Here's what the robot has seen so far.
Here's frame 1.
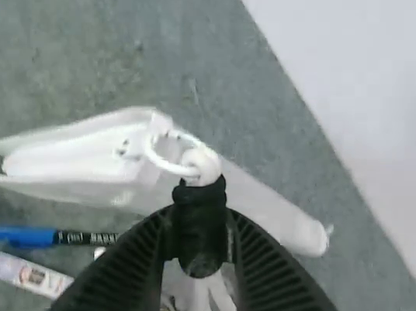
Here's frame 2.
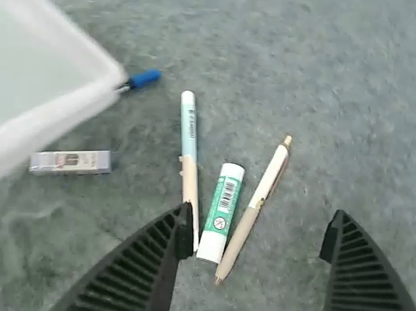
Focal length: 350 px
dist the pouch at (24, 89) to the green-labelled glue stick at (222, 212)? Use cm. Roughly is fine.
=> 21 cm
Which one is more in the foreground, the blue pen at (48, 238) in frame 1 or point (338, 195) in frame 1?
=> the blue pen at (48, 238) in frame 1
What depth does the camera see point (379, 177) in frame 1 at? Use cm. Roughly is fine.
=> 42 cm
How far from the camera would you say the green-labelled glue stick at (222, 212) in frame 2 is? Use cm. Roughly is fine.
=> 29 cm
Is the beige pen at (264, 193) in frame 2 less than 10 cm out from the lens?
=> no
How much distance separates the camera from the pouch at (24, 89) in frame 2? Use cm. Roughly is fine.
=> 32 cm
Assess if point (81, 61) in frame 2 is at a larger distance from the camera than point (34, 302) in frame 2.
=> yes
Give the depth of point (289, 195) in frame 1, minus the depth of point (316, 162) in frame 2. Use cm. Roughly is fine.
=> 8 cm
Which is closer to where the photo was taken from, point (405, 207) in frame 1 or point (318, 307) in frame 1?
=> point (318, 307) in frame 1
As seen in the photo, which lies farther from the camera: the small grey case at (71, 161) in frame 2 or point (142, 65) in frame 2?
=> point (142, 65) in frame 2
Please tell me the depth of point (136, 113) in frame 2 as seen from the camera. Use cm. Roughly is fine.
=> 32 cm
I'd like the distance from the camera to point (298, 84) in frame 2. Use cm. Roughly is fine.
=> 35 cm
